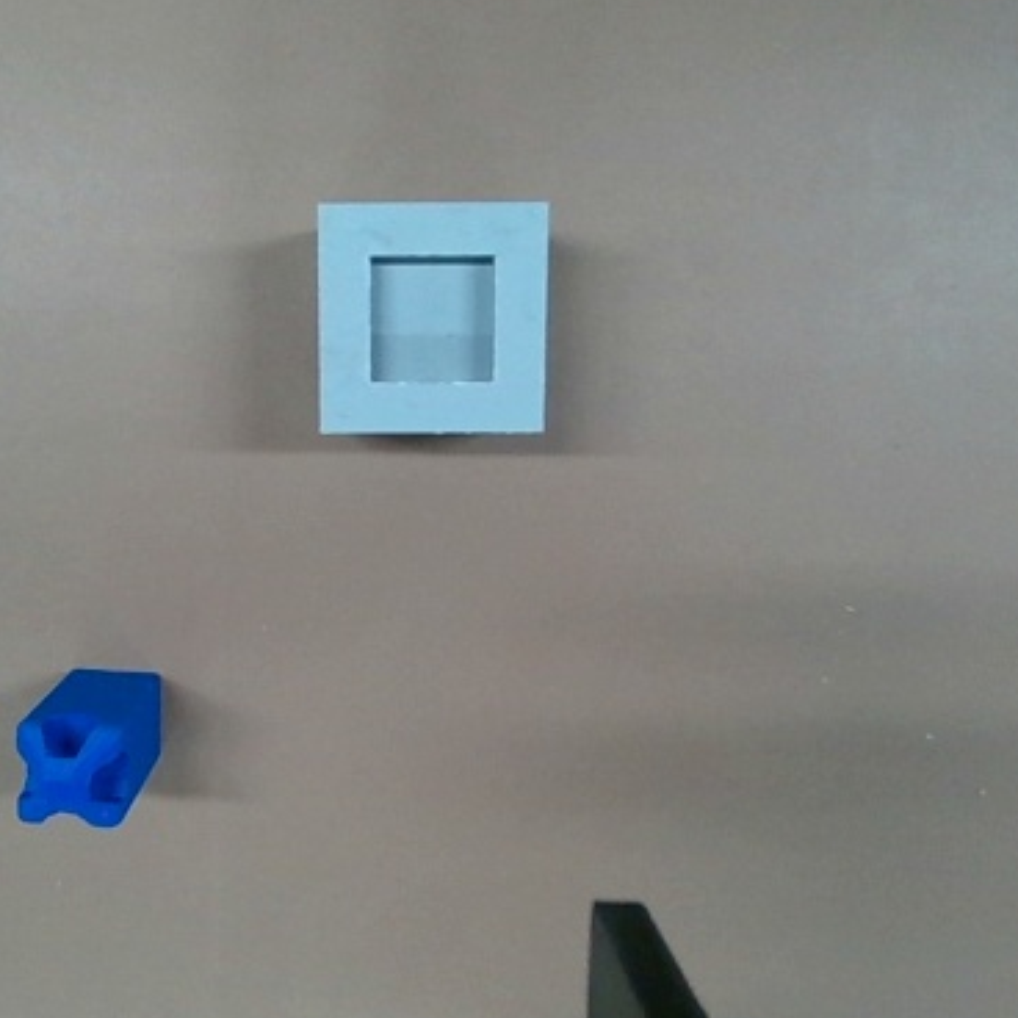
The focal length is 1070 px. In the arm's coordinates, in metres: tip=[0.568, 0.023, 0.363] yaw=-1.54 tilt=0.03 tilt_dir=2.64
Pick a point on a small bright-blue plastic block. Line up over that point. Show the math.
Small bright-blue plastic block: at (89, 739)
Going straight down, the gripper lands at: (357, 529)
Error right in the image: about -0.113 m
Error up in the image: about -0.078 m
Image right, in the arm's axes = (cos(yaw), sin(yaw)) = (cos(-1.54), sin(-1.54)) = (0.031, -1.000)
Image up, in the arm's axes = (-sin(yaw), cos(yaw)) = (1.000, 0.031)
Move = error right * image right + error up * image up = -0.113 * (0.031, -1.000) + (-0.078) * (1.000, 0.031) = (-0.082, 0.111) m
Goal = tip + move = (0.568, 0.023) + (-0.082, 0.111) = (0.486, 0.134) m
Distance to move = sqrt((-0.082)^2 + 0.111^2) = 0.138 m
Lined up already (within 0.02 m)? 0.138 >= 0.02, so no
